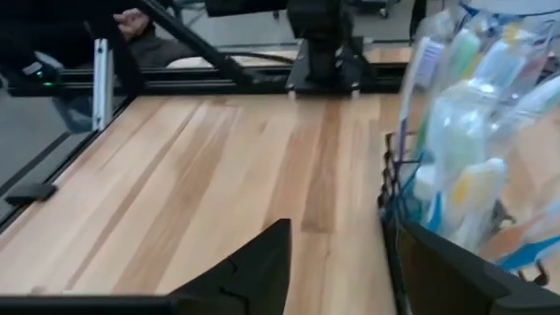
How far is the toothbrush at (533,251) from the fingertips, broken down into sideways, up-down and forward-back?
right 11.8 centimeters, down 4.9 centimeters, forward 6.2 centimeters
